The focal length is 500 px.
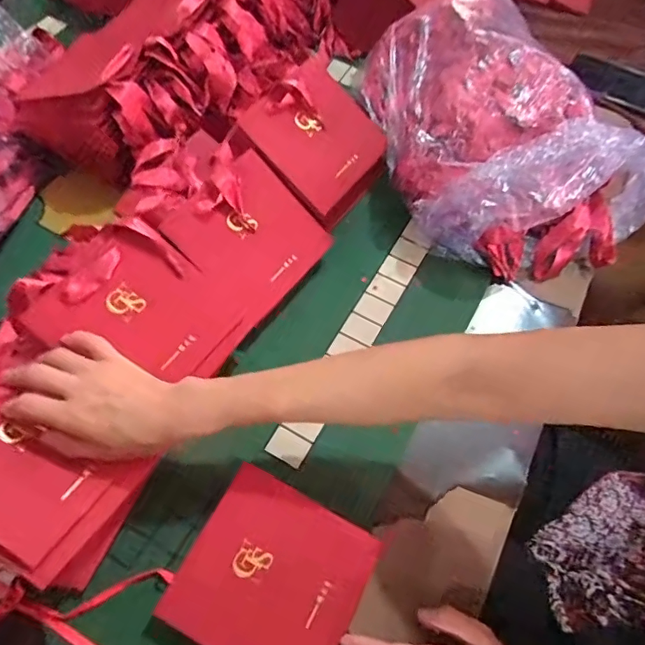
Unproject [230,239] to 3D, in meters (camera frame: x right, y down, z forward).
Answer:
(-0.098, -0.089, 0.535)

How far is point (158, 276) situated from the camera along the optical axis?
1.565 ft

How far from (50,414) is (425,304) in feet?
1.29

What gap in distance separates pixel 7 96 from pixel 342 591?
0.67 meters

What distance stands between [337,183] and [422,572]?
43.5cm

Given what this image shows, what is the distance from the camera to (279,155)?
592 mm

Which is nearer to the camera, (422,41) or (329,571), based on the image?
(329,571)

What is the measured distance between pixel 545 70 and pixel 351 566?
55.7cm

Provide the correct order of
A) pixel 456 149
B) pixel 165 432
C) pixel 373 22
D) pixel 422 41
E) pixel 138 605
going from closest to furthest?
pixel 165 432
pixel 138 605
pixel 456 149
pixel 422 41
pixel 373 22

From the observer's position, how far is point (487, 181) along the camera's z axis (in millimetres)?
518

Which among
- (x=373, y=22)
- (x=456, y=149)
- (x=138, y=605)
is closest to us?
(x=138, y=605)

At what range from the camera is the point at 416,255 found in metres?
0.61

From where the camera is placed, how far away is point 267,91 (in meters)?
0.56

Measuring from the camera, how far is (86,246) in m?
0.47

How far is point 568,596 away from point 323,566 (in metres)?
0.26

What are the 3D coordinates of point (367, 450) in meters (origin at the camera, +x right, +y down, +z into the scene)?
(0.047, 0.133, 0.512)

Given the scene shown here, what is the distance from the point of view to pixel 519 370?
34.9cm

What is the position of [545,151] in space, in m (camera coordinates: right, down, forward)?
(0.232, -0.178, 0.514)

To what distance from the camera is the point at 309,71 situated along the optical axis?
0.58 m

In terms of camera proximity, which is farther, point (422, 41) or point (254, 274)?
point (422, 41)

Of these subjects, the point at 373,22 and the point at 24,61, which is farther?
the point at 373,22

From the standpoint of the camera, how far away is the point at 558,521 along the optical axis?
0.54m

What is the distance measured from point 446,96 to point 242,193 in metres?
0.25
